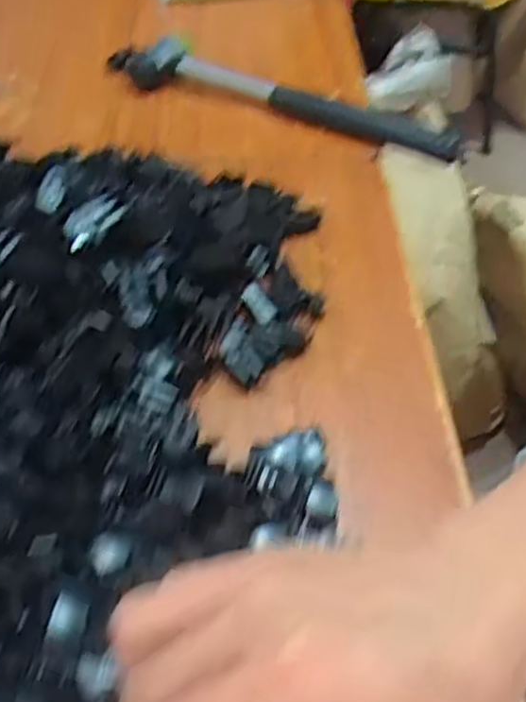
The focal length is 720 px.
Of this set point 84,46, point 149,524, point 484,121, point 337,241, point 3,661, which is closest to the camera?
point 3,661

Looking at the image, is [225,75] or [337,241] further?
[225,75]

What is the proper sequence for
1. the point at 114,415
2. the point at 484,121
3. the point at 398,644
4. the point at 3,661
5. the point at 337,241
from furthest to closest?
the point at 484,121 → the point at 337,241 → the point at 114,415 → the point at 3,661 → the point at 398,644

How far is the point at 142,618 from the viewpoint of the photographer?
20.6 centimetres

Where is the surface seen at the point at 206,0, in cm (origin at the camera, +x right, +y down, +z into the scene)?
(-4.7, -29.2, 61.2)

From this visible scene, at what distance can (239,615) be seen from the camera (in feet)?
0.617

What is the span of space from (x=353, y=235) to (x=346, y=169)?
6.2 cm

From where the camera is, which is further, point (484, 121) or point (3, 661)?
point (484, 121)

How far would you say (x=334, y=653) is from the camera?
177mm

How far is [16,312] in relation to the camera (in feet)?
1.054

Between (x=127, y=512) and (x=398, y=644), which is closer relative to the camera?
(x=398, y=644)

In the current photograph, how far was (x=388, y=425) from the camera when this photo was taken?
326mm

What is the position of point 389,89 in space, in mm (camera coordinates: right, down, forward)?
(149, -306, 853)

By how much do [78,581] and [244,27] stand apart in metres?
0.502

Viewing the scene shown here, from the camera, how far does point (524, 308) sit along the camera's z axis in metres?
0.907

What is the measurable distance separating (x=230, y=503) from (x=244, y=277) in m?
0.124

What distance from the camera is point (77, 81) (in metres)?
0.535

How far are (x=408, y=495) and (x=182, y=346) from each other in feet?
0.410

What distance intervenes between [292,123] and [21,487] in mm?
323

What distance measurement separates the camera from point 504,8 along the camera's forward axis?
1.455 m

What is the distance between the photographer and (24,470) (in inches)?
10.74

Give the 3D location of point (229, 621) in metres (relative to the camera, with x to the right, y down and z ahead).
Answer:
(-0.009, 0.071, 0.189)
